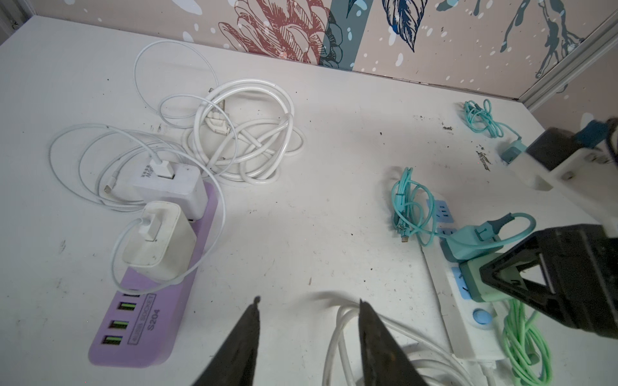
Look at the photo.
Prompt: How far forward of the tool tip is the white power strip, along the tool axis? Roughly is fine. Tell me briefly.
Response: About 0.08 metres, forward only.

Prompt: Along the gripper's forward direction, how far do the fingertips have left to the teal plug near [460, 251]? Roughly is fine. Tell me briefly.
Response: Something like 0.13 metres.

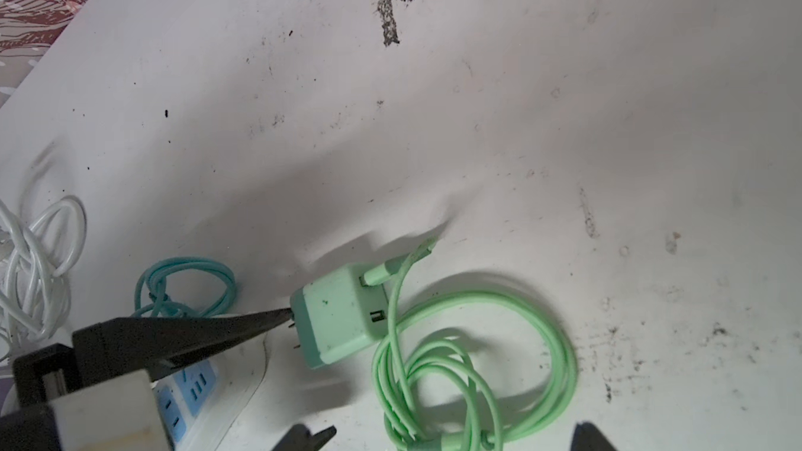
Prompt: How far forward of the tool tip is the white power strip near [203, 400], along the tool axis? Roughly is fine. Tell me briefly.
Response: About 0.11 metres, forward only.

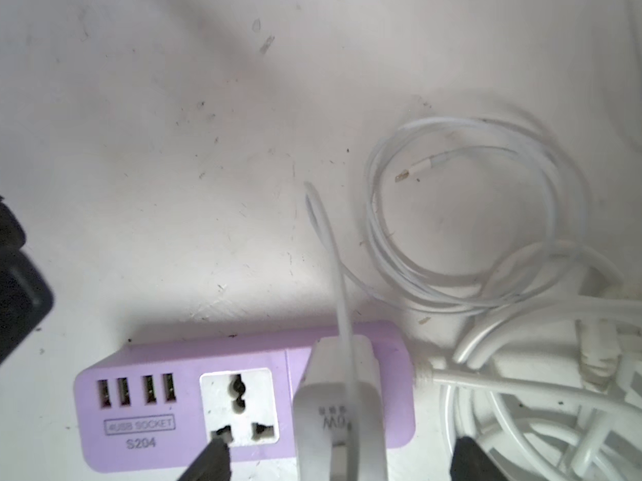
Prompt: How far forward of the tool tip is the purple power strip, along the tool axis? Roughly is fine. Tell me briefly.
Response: About 0.05 metres, forward only.

